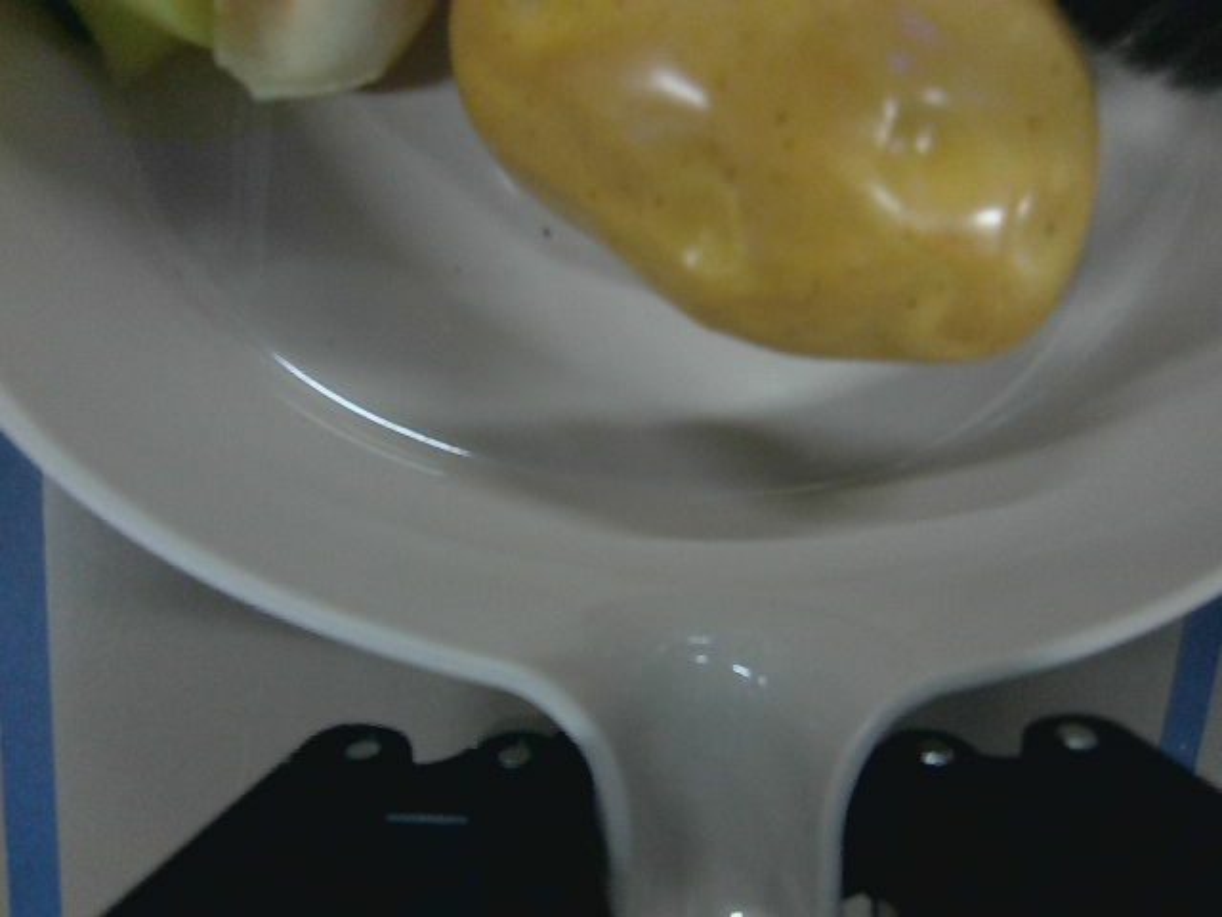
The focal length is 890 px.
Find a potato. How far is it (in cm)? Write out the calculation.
Location: (800, 174)
Endpoints: (520, 180), (1096, 180)
Span in the image = 1096 - 520 = 576 px
True span ~ 8.3 cm
Depth = focal length * true span / span in the image = 890 * 8.3 / 576 = 12.8 cm
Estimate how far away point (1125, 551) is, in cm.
13.8
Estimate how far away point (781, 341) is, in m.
0.134
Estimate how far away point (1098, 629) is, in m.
0.126
